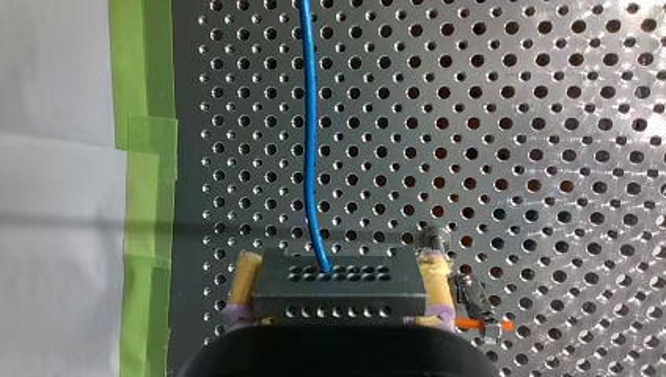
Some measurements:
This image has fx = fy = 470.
i need the depth for the point at (470, 266)
Report lengths in m. Roughly is fine.
~0.33 m.

Could you estimate how far the point at (253, 68) is from the camera? Report lengths in m. Roughly is fine.
~0.34 m.

Depth of the point at (577, 256) from the viewer? Report lengths in m. Roughly is fine.
~0.31 m.

